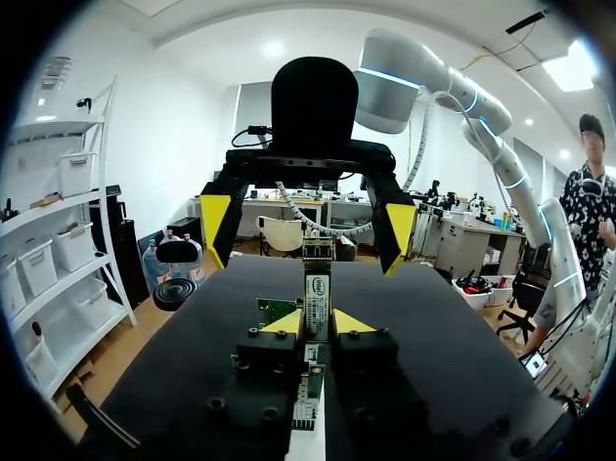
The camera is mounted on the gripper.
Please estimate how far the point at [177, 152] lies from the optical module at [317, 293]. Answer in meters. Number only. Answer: 2.830
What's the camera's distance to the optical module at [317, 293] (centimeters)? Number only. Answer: 10.7
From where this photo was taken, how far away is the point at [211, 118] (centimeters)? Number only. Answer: 267.5
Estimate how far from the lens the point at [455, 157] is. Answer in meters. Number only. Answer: 2.526
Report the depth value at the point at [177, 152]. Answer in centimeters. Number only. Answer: 212.6
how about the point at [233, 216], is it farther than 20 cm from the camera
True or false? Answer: false
